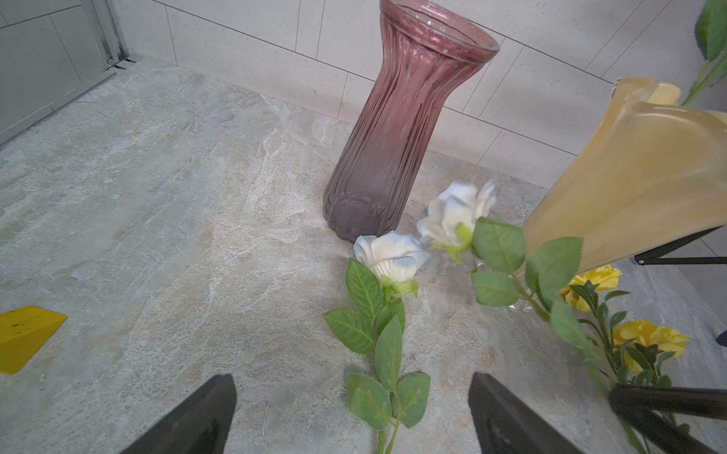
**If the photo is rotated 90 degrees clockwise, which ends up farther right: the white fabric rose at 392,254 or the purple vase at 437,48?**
the purple vase

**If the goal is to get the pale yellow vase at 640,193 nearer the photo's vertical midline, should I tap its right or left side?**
right

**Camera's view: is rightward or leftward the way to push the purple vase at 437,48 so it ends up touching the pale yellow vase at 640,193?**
rightward

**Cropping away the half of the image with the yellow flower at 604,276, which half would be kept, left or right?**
left

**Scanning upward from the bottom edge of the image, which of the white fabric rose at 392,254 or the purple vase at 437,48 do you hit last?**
the purple vase

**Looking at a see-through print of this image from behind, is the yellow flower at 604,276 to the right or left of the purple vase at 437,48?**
left

